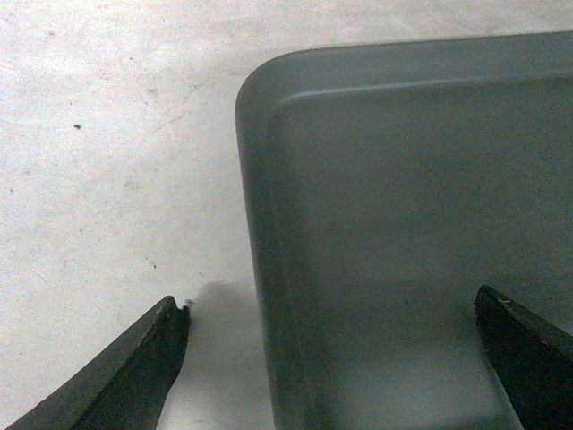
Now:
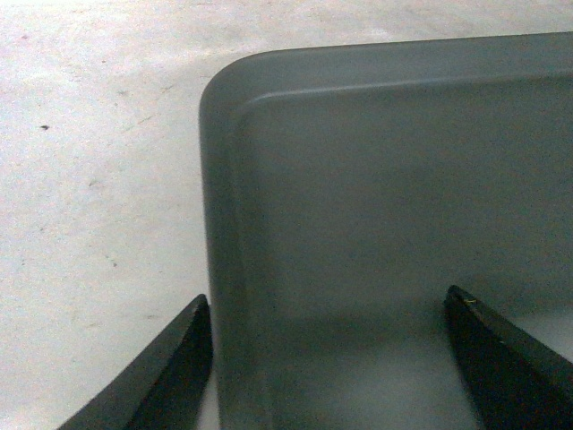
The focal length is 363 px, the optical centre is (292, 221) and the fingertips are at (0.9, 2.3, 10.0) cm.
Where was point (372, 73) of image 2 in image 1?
[399, 72]
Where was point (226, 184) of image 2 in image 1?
[261, 186]
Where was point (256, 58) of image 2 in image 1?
[287, 58]
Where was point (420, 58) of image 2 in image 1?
[442, 58]
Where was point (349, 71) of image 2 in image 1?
[378, 70]
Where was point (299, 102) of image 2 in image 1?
[332, 103]
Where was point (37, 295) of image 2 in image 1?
[81, 296]
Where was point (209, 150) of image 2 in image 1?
[247, 149]
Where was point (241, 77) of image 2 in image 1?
[274, 76]
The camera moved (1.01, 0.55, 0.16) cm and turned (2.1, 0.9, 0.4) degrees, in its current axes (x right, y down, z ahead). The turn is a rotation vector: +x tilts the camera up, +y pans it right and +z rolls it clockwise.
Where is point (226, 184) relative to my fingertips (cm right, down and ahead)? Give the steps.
In image 1: (261, 186)
Lens distortion: small
Corrected for the turn = (261, 186) rotated by (-2.1, -0.9, -0.4) degrees = (255, 200)
Disparity in x = 255 − 226 = 29 px
Pixels from centre = 255 − 292 = -37 px
Depth = (focal length × move right − pixels from centre × move ahead) ÷ disparity = (363 × 1.01 − (-37) × 0.16) ÷ 29 = (366.63 − (-5.92)) ÷ 29 = 372.55 ÷ 29 = 12.8 cm
Right of the camera = (x − centre x) × depth ÷ focal length = (226 − 292) × 12.8 ÷ 363 = -2.3 cm
Down from the camera = (y − centre y) × depth ÷ focal length = (184 − 221) × 12.8 ÷ 363 = -1.3 cm
From the fingertips = (right, down, depth) − fingertips = (-2.3, -1.3, 12.8) − (0.9, 2.3, 10.0) = (-3.2, -3.6, 2.8) cm
Would closing now pinch that exact spot? no
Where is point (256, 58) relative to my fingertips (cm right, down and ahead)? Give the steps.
In image 1: (287, 58)
Lens distortion: small
Corrected for the turn = (287, 58) rotated by (-2.1, -0.9, -0.4) degrees = (280, 74)
Disparity in x = 280 − 256 = 24 px
Pixels from centre = 280 − 292 = -12 px
Depth = (focal length × move right − pixels from centre × move ahead) ÷ disparity = (363 × 1.01 − (-12) × 0.16) ÷ 24 = (366.63 − (-1.92)) ÷ 24 = 368.55 ÷ 24 = 15.4 cm
Right of the camera = (x − centre x) × depth ÷ focal length = (256 − 292) × 15.4 ÷ 363 = -1.5 cm
Down from the camera = (y − centre y) × depth ÷ focal length = (58 − 221) × 15.4 ÷ 363 = -6.9 cm
From the fingertips = (right, down, depth) − fingertips = (-1.5, -6.9, 15.4) − (0.9, 2.3, 10.0) = (-2.4, -9.2, 5.4) cm
Would closing now pinch that exact spot? no
